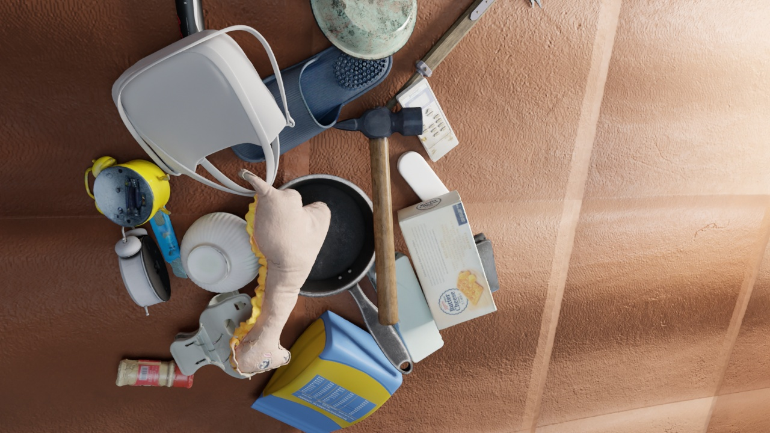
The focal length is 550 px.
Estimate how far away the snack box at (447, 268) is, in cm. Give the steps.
Opposite edges: (426, 200), (467, 321)
Real size ≈ 20.7 cm
Size in the image = √((467 - 426)² + (321 - 200)²) = 128 px
Distance = focal length · real size / size in the image = 550 · 20.7 / 128 = 88.9 cm
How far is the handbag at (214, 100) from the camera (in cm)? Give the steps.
Opposite edges: (112, 99), (287, 99)
Real size ≈ 22.2 cm
Size in the image = 287 - 112 = 175 px
Distance = focal length · real size / size in the image = 550 · 22.2 / 175 = 69.8 cm
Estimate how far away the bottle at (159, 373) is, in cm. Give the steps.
Opposite edges: (116, 374), (193, 376)
Real size ≈ 11.7 cm
Size in the image = √((193 - 116)² + (376 - 374)²) = 77 px
Distance = focal length · real size / size in the image = 550 · 11.7 / 77 = 83.6 cm
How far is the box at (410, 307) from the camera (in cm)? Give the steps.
Opposite edges: (374, 265), (424, 358)
Real size ≈ 17.9 cm
Size in the image = √((424 - 374)² + (358 - 265)²) = 106 px
Distance = focal length · real size / size in the image = 550 · 17.9 / 106 = 92.9 cm
